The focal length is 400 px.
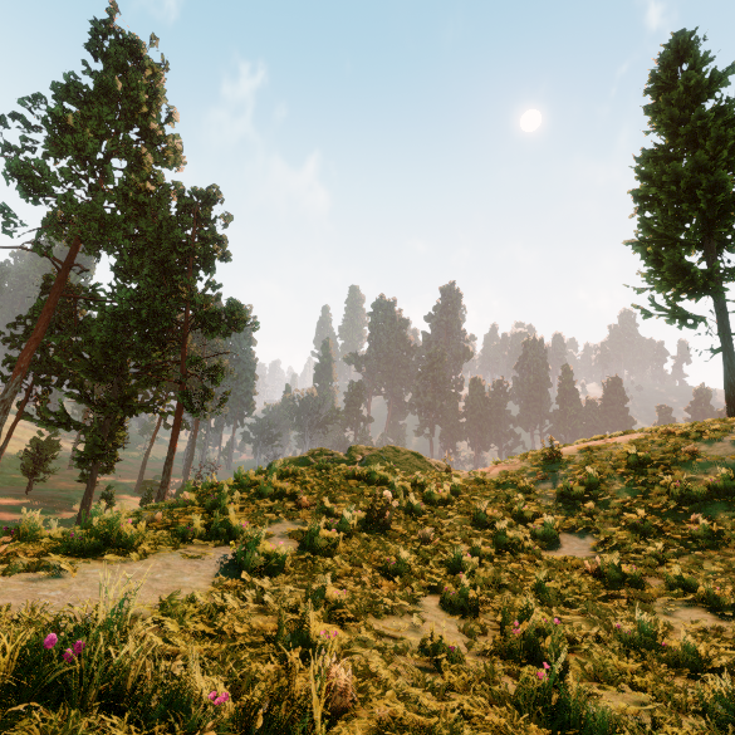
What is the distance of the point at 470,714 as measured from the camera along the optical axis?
2.77 m

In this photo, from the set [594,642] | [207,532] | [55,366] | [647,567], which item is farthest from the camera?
[55,366]

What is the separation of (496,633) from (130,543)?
456 cm

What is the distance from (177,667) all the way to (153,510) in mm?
9068

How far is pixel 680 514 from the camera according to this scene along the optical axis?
360 inches

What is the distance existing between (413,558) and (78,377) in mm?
47793

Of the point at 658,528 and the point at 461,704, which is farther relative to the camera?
the point at 658,528

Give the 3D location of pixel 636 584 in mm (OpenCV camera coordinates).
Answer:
(4296, 3483, 6711)

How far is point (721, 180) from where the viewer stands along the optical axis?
1413 cm

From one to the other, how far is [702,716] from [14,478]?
74.8 meters

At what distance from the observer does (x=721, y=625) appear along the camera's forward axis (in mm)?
5268

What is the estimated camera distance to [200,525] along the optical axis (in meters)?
6.82

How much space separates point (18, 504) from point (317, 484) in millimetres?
47000

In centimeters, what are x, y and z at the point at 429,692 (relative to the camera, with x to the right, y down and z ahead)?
(42, 229, 291)

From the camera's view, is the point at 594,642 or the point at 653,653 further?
the point at 594,642

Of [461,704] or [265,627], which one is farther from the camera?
[265,627]

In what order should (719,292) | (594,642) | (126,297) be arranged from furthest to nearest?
(126,297), (719,292), (594,642)

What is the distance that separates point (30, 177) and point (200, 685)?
36.4m

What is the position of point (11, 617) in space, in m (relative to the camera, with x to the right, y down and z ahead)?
(-2.42, 1.69, 2.69)

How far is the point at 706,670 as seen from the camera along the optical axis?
13.6ft

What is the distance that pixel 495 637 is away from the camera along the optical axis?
14.8 feet

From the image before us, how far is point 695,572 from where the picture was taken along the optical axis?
7.00 meters

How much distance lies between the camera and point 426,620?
4.66 metres
